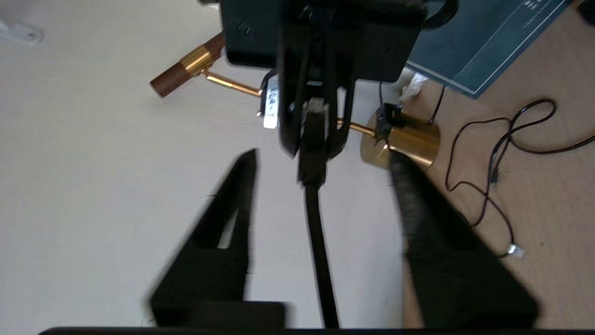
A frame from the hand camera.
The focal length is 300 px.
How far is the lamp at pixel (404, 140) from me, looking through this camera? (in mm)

543mm.

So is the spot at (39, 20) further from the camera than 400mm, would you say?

yes

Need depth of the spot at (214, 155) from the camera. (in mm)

Roughly 549mm.

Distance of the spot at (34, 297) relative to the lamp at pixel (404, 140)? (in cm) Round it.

Approximately 59cm.

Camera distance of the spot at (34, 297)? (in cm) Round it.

Approximately 38cm.

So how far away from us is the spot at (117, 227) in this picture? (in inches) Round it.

Approximately 18in.

